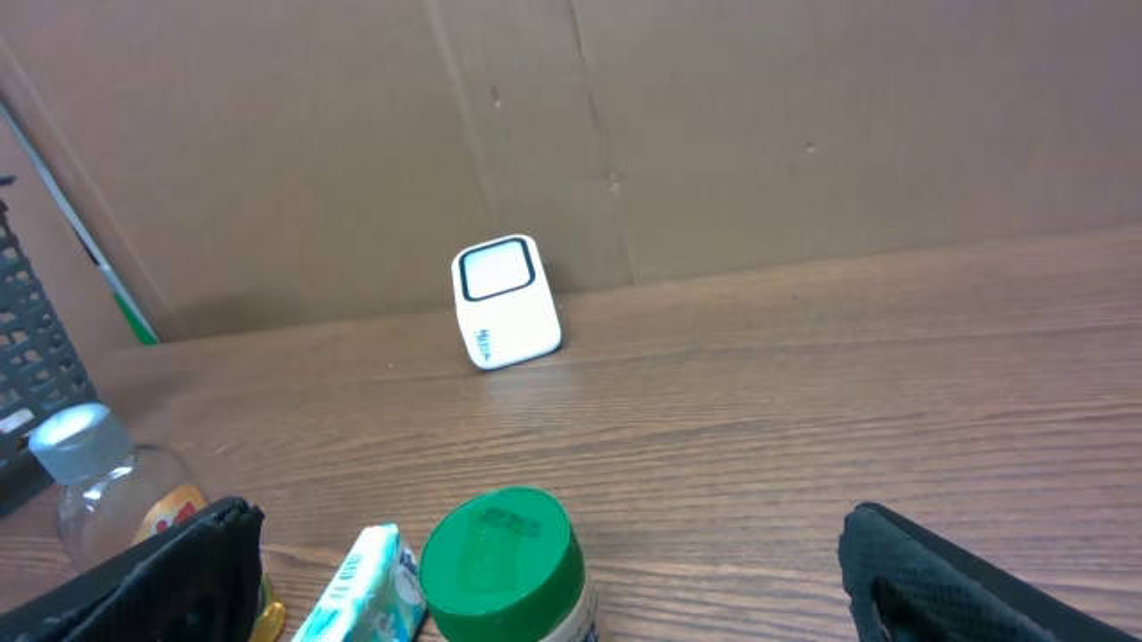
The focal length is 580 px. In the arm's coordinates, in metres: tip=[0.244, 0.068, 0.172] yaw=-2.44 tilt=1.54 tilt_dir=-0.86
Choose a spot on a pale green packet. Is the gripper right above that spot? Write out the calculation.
Pale green packet: at (370, 605)
Going straight down, the gripper lands: below the picture
Error right in the picture ≈ -0.134 m
Error up in the picture ≈ 0.116 m
Picture right, in the arm's axes = (cos(yaw), sin(yaw)) = (cos(-2.44), sin(-2.44)) = (-0.764, -0.645)
Picture up, in the arm's axes = (-sin(yaw), cos(yaw)) = (0.645, -0.764)
Move = error right × picture right + error up × picture up = -0.134 × (-0.764, -0.645) + 0.116 × (0.645, -0.764) = (0.177, -0.002) m
Target = tip + move = (0.244, 0.068) + (0.177, -0.002) = (0.421, 0.066) m
Length of the move = √(0.177² + (-0.002)²) = 0.177 m
Lined up (within 0.02 m)? 0.177 ≥ 0.02, so no
